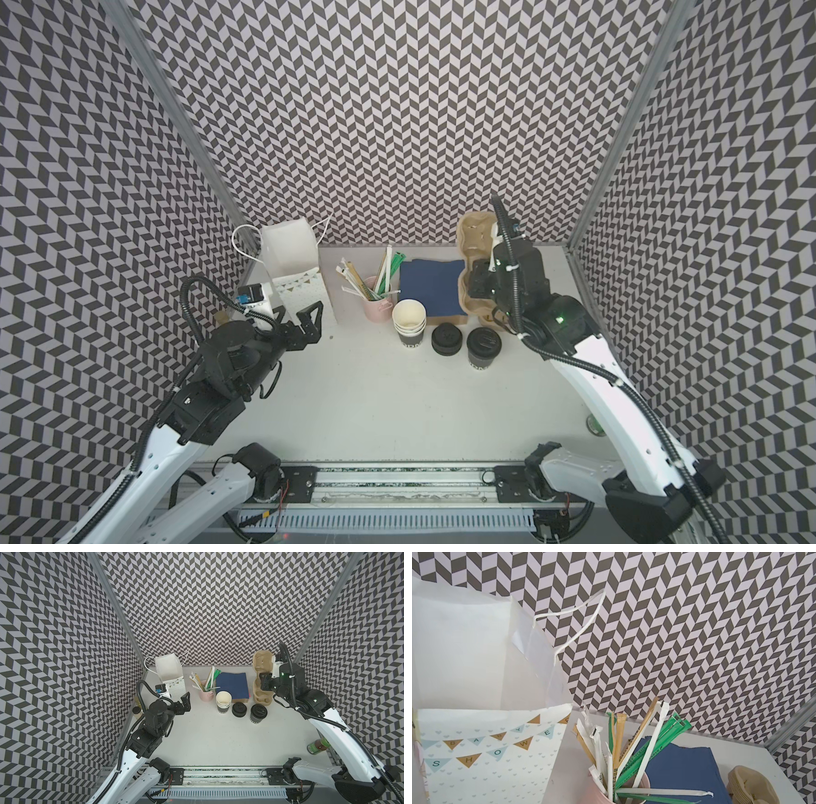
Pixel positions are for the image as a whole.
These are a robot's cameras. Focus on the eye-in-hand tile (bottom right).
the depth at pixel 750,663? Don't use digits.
Sixty-nine centimetres.
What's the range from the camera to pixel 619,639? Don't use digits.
Fifty-eight centimetres.
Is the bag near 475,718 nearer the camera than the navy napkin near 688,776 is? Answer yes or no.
Yes.
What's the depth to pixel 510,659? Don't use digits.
Thirty-six centimetres.
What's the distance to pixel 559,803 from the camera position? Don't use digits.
Forty centimetres.
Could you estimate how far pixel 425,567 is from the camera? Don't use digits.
Forty-five centimetres.
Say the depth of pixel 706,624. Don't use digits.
Sixty-one centimetres.
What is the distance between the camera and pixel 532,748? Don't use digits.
Twenty-two centimetres.
